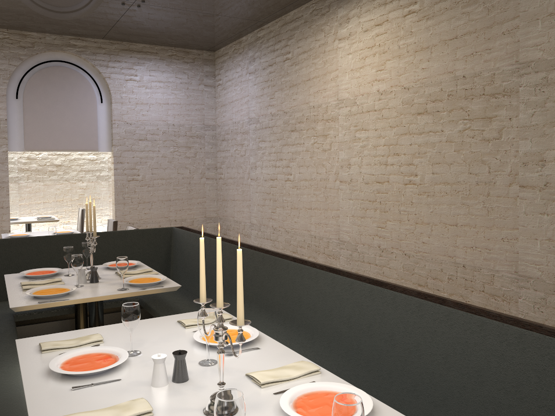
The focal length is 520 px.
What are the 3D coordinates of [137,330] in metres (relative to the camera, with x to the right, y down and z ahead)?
(-0.73, 0.64, 2.73)

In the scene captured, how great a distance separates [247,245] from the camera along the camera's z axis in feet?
13.8

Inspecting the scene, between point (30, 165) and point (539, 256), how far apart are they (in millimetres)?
8838

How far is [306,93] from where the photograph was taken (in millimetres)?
7100

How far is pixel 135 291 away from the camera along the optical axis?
3.60m

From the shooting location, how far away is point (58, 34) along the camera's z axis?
841 cm

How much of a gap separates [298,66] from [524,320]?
18.9 feet

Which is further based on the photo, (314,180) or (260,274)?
(314,180)

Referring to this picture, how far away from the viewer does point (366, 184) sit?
6072 mm

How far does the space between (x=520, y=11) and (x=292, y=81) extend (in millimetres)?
3677

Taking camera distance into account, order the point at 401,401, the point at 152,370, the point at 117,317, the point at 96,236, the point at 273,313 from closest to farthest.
1. the point at 152,370
2. the point at 401,401
3. the point at 273,313
4. the point at 96,236
5. the point at 117,317

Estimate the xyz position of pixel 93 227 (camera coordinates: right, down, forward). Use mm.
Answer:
(-1363, 146, 3845)

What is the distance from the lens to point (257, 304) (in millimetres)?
3704

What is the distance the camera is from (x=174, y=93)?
948 cm

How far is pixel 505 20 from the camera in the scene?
433 centimetres

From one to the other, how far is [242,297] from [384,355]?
117 centimetres

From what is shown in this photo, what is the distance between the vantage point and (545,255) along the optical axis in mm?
4151

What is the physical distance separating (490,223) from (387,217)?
4.49 feet

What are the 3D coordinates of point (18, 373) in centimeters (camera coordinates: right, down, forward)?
(-149, 95, 301)

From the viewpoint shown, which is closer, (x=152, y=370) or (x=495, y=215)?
(x=152, y=370)

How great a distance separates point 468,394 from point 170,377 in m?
1.20

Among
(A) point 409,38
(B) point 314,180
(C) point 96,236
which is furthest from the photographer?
(B) point 314,180

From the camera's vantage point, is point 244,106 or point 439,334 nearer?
point 439,334
